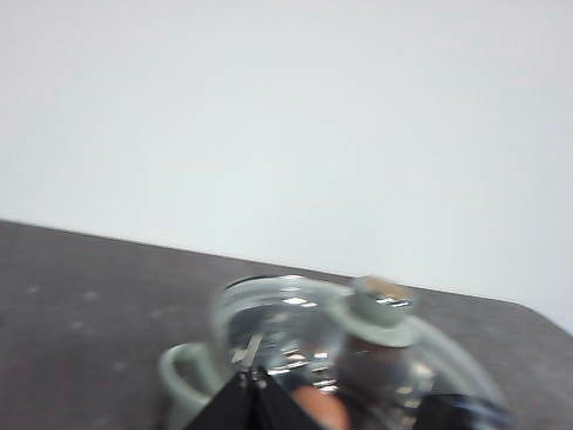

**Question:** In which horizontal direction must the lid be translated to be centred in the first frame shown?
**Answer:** Left.

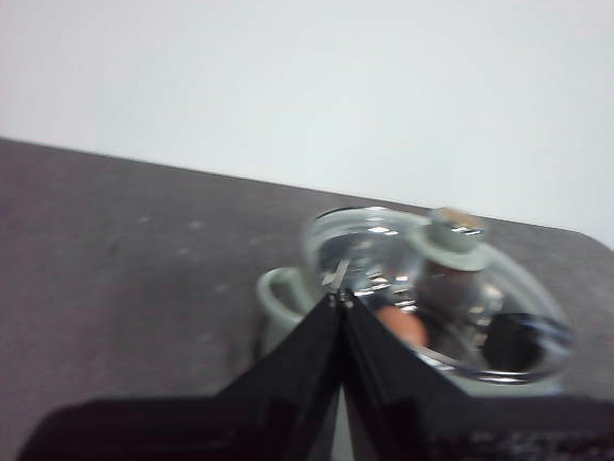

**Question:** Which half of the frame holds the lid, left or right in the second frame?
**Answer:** Right.

